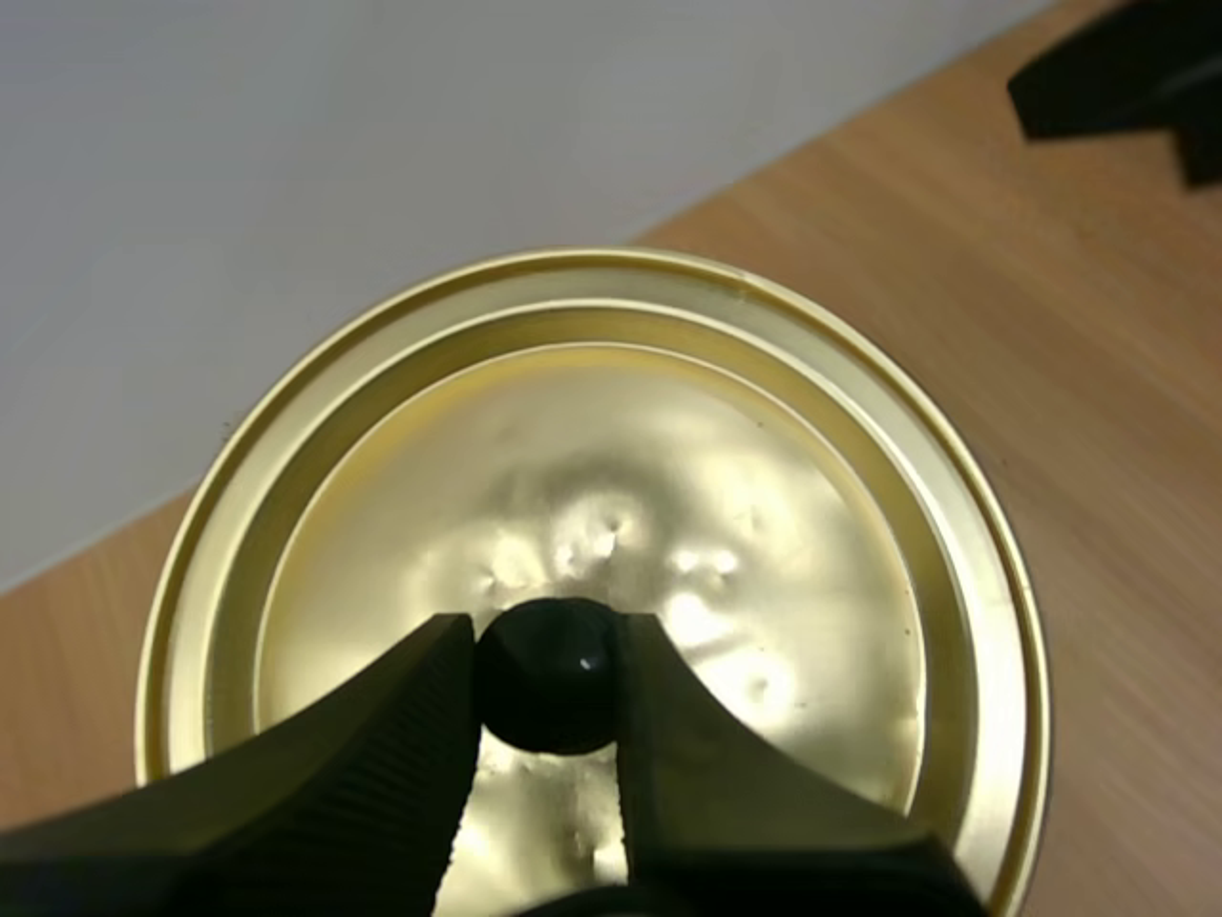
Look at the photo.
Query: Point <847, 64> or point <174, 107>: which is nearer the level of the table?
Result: The one that's lower is point <847, 64>.
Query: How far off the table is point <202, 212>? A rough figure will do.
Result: Relative to the table, the height of point <202, 212> is 15 cm.
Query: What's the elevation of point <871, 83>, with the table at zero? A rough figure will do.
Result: Point <871, 83> is 2 cm above the table.
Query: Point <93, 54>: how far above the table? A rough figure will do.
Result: Measured up from the table, point <93, 54> is at 22 cm.
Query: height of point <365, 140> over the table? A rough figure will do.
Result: Measured up from the table, point <365, 140> is at 14 cm.
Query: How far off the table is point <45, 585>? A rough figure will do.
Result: Point <45, 585> is 0 cm above the table.
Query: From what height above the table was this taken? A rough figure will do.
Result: The lens's height over the table is 35 cm.
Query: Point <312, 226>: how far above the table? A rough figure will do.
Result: Point <312, 226> is 12 cm above the table.
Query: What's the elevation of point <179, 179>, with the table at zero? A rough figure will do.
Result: Measured up from the table, point <179, 179> is at 17 cm.
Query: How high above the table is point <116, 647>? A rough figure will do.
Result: Point <116, 647> is 0 cm above the table.
